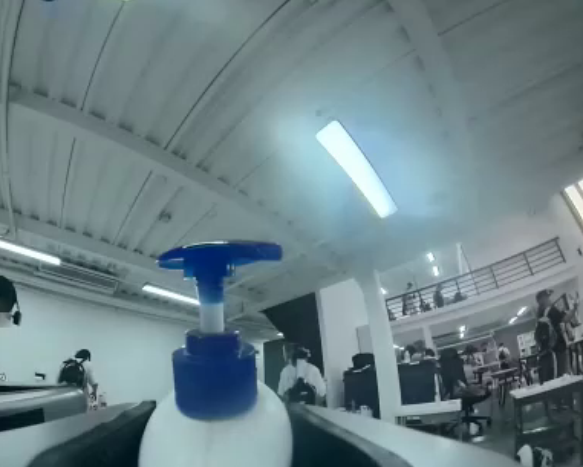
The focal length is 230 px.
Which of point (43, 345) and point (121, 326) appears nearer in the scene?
point (43, 345)

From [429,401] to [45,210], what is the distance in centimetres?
510.6

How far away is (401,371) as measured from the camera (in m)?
2.576

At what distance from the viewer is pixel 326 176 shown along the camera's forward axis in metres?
2.260

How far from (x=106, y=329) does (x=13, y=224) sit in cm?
244.0

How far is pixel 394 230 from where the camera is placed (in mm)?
3089

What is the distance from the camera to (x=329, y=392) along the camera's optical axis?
2799 millimetres

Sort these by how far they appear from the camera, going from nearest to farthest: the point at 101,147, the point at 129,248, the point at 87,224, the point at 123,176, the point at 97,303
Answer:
the point at 101,147
the point at 123,176
the point at 87,224
the point at 129,248
the point at 97,303

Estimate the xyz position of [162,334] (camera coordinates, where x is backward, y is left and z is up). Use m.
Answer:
(-3.763, 2.500, -1.959)

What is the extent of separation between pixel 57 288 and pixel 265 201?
3434mm

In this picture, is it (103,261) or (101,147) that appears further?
(103,261)

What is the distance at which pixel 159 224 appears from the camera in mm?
2371

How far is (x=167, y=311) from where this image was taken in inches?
150.25

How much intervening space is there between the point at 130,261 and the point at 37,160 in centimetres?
168.2

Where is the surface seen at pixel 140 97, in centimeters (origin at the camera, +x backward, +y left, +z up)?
(-133.5, 96.3, 101.8)

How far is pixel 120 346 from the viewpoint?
9.753 ft

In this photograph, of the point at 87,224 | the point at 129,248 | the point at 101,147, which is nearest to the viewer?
the point at 101,147

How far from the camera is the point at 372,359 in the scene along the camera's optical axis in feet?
9.813

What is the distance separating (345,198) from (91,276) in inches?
144.42

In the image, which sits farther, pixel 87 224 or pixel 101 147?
pixel 87 224

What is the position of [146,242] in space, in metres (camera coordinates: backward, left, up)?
(-2.575, 1.829, -0.048)

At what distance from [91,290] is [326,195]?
378.4 centimetres

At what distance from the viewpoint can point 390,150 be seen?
2.102m
